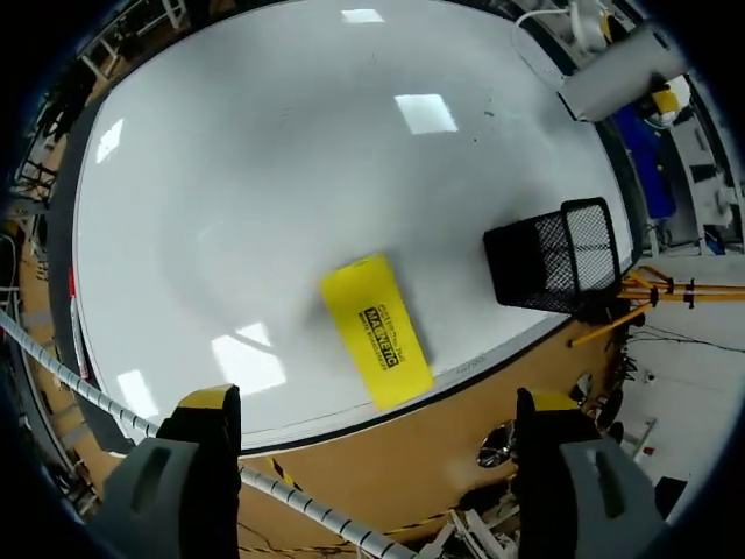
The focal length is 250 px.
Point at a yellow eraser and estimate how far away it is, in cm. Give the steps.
Position in the image: (361, 294)
Edge pixels: (347, 346), (409, 318)
Size in the image = √((409 - 347)² + (346 - 318)²) = 68 px
Physical size ≈ 4.7 cm
Distance from the camera = focal length · physical size / size in the image = 250 · 4.7 / 68 = 17.3 cm
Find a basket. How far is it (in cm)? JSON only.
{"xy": [560, 245], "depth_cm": 12.6}
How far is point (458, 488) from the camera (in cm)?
109.8
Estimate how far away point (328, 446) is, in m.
0.960
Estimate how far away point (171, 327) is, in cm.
15.9
